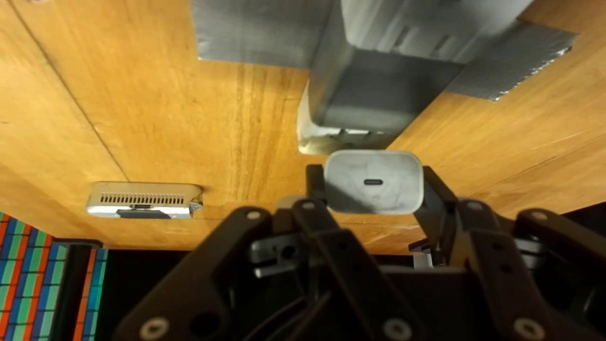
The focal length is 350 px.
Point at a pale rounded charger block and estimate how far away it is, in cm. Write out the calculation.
Pixel: (373, 178)
Edge pixels: (325, 181), (423, 183)
Size in the image = √((423 - 325)² + (183 - 181)²) = 98 px
Real size ≈ 4.1 cm
Distance from the camera = focal length × real size / size in the image = 350 × 4.1 / 98 = 14.6 cm
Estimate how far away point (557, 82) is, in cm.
16.9
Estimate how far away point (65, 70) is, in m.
0.153
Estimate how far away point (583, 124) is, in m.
0.207
